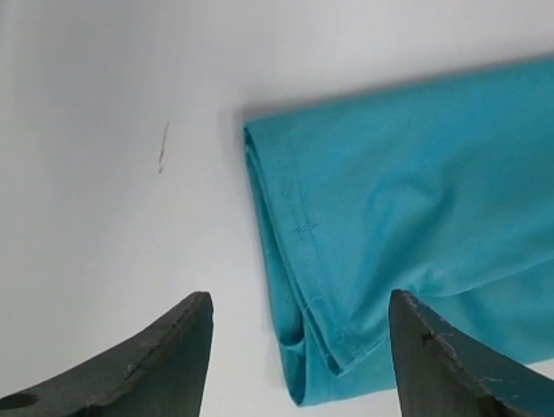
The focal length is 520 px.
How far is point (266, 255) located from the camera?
0.268 m

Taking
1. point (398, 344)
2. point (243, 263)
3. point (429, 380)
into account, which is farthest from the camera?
point (243, 263)

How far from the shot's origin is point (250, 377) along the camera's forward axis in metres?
0.289

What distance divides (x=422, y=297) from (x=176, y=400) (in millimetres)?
213

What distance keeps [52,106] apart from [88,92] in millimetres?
17

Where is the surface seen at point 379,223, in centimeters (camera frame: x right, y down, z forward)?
(5.5, 0.8, 27.5)

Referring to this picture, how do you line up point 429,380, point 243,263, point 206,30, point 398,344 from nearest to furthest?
point 429,380, point 398,344, point 206,30, point 243,263

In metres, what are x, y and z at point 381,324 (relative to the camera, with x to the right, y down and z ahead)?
(0.059, 0.065, 0.289)

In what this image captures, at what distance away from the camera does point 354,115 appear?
265 mm

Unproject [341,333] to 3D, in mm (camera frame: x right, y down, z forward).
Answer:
(36, 69, 285)

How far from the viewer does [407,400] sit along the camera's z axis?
121 mm

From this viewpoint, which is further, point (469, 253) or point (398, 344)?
point (469, 253)

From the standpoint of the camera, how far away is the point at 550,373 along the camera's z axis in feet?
1.103

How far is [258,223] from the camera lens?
0.268 m

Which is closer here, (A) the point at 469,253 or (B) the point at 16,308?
(B) the point at 16,308

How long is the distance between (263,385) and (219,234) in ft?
0.302

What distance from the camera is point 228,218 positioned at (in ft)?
0.881

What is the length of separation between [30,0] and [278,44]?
0.359ft

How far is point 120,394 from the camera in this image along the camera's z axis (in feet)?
0.256

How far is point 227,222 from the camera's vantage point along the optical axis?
0.882 ft

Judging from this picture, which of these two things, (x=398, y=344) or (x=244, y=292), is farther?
(x=244, y=292)

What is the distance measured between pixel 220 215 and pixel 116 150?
58 mm

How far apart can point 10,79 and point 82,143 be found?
39mm
